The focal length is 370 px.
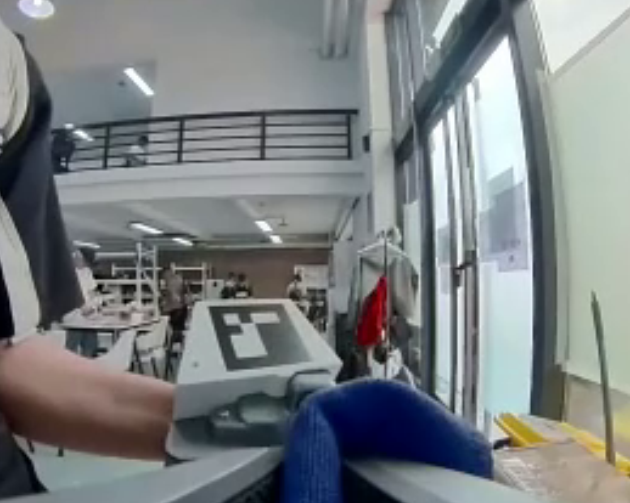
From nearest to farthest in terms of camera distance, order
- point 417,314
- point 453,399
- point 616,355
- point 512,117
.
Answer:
point 616,355, point 512,117, point 453,399, point 417,314

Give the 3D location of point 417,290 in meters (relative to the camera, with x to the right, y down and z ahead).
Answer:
(0.893, 0.336, 3.144)

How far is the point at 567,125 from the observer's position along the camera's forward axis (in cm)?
124.8

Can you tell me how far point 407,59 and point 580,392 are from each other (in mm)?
3761

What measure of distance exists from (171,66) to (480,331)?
5266 mm

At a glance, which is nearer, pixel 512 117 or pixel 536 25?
pixel 536 25

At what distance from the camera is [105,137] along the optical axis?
515.0 cm

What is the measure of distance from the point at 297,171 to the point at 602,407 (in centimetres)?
461.5

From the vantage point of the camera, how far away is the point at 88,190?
17.050 feet

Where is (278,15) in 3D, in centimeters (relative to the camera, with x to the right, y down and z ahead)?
(-54.4, -352.5, 502.1)

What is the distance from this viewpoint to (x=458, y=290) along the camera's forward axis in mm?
2267

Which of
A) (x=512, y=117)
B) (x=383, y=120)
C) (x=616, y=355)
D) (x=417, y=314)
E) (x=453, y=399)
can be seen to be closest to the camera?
(x=616, y=355)

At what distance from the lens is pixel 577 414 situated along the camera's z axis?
1.175m

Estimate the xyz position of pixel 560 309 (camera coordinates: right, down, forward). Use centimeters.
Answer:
(97.4, 22.3, 129.4)

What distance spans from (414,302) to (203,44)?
183.01 inches

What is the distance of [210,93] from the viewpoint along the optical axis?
5056 millimetres

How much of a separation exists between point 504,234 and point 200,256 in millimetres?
5655

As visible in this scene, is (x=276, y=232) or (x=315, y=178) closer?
(x=315, y=178)

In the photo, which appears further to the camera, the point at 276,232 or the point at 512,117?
the point at 276,232

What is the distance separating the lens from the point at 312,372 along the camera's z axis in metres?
0.192

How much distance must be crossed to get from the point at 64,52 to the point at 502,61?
5759 mm

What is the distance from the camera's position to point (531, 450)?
29.42 inches

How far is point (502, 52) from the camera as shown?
66.58 inches
